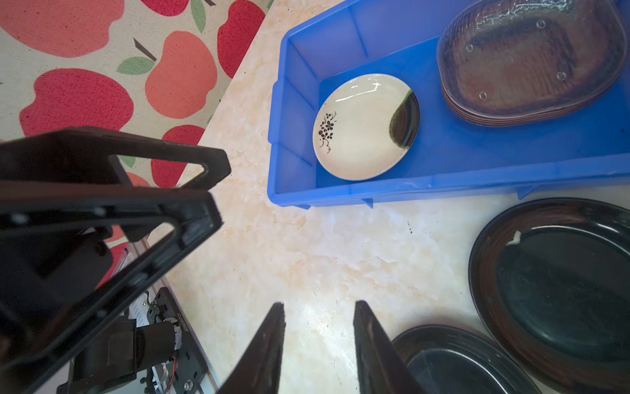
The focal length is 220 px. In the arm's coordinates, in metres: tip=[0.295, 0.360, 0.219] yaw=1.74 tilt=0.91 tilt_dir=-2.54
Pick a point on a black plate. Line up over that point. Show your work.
Black plate: pixel (550, 283)
Where the gripper would land: (396, 285)
Gap right in the image ≈ 0.137 m
Gap up in the image ≈ 0.004 m
Image right, in the arm's axes = (cos(yaw), sin(yaw)) = (cos(1.74), sin(1.74)) = (-0.168, 0.986)
Image up, in the arm's axes = (-sin(yaw), cos(yaw)) = (-0.986, -0.168)
Move = gap right × image right + gap up × image up = 0.137 × (-0.168, 0.986) + 0.004 × (-0.986, -0.168) = (-0.027, 0.134) m
Goal = tip + move = (0.295, 0.360) + (-0.027, 0.134) = (0.268, 0.494) m
Length of the move = √((-0.027)² + 0.134²) = 0.137 m
Already lined up (within 0.02 m)? 0.137 ≥ 0.02, so no
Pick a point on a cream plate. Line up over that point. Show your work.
Cream plate: pixel (366, 126)
Where the gripper would land: (396, 285)
Gap right in the image ≈ -0.015 m
Gap up in the image ≈ 0.201 m
Image right, in the arm's axes = (cos(yaw), sin(yaw)) = (cos(1.74), sin(1.74)) = (-0.168, 0.986)
Image up, in the arm's axes = (-sin(yaw), cos(yaw)) = (-0.986, -0.168)
Move = gap right × image right + gap up × image up = -0.015 × (-0.168, 0.986) + 0.201 × (-0.986, -0.168) = (-0.196, -0.049) m
Goal = tip + move = (0.295, 0.360) + (-0.196, -0.049) = (0.099, 0.311) m
Length of the move = √((-0.196)² + (-0.049)²) = 0.202 m
Already lined up (within 0.02 m)? 0.202 ≥ 0.02, so no
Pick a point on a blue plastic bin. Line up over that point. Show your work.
Blue plastic bin: pixel (368, 36)
Where the gripper would land: (396, 285)
Gap right in the image ≈ 0.008 m, after correcting for the viewing angle (in raw pixels, the point is left of the landing spot)
Gap up in the image ≈ 0.310 m
Image right, in the arm's axes = (cos(yaw), sin(yaw)) = (cos(1.74), sin(1.74)) = (-0.168, 0.986)
Image up, in the arm's axes = (-sin(yaw), cos(yaw)) = (-0.986, -0.168)
Move = gap right × image right + gap up × image up = 0.008 × (-0.168, 0.986) + 0.310 × (-0.986, -0.168) = (-0.307, -0.044) m
Goal = tip + move = (0.295, 0.360) + (-0.307, -0.044) = (-0.012, 0.316) m
Length of the move = √((-0.307)² + (-0.044)²) = 0.310 m
Already lined up (within 0.02 m)? 0.310 ≥ 0.02, so no
